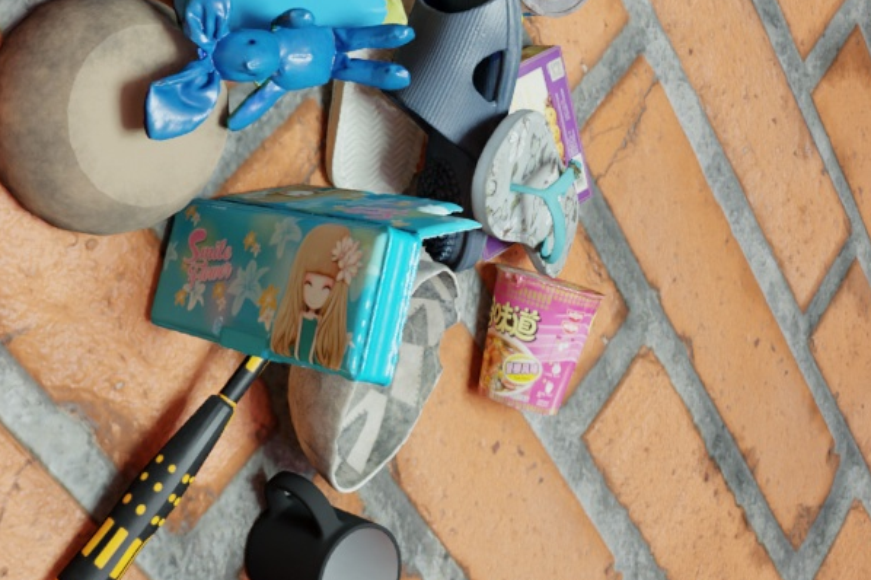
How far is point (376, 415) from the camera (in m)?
0.95
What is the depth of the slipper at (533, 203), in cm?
102.6
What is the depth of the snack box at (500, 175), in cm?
112.9
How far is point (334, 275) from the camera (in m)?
0.83
